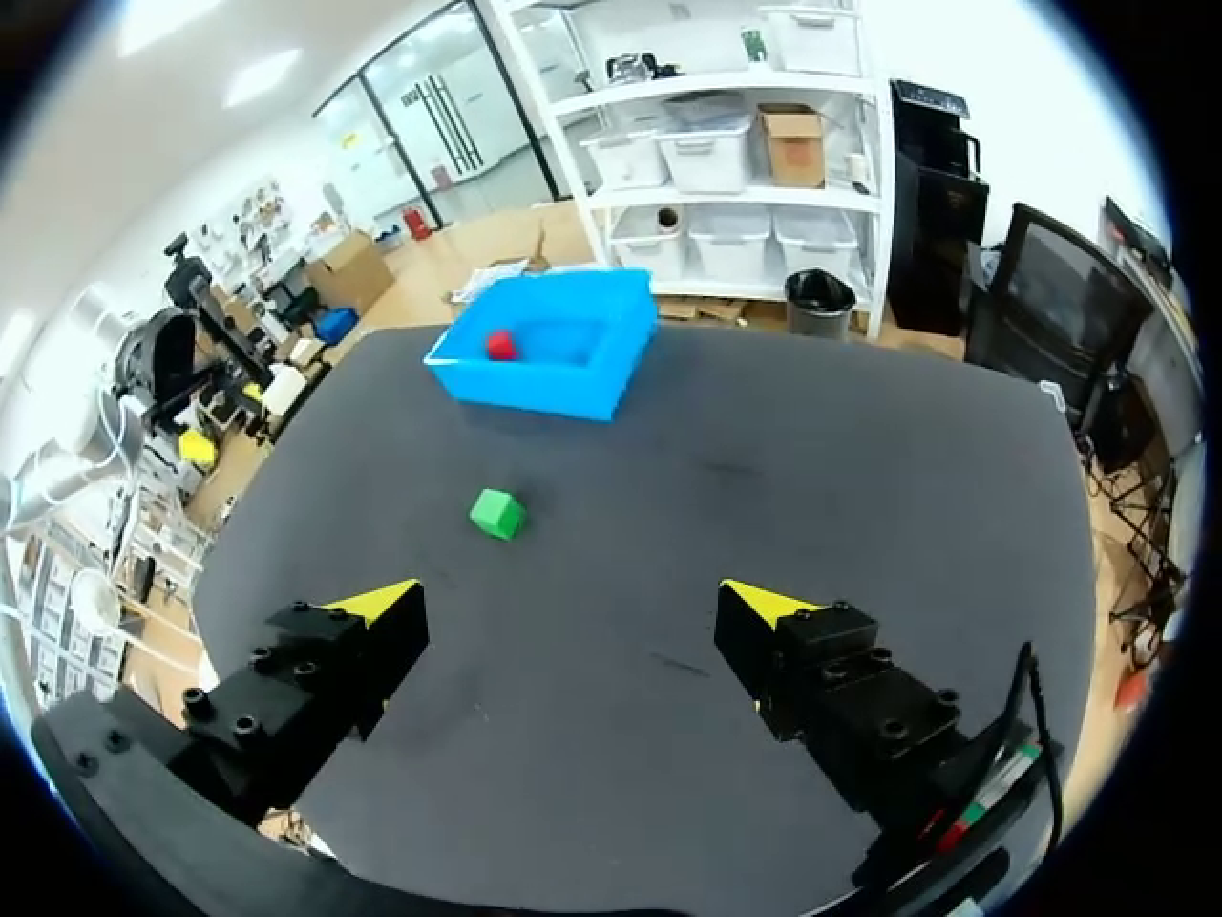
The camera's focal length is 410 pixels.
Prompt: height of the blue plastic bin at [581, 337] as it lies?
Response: 7.1cm.

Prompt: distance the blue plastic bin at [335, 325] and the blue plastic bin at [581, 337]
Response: 324.4cm.

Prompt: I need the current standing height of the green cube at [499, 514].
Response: 2.7cm.

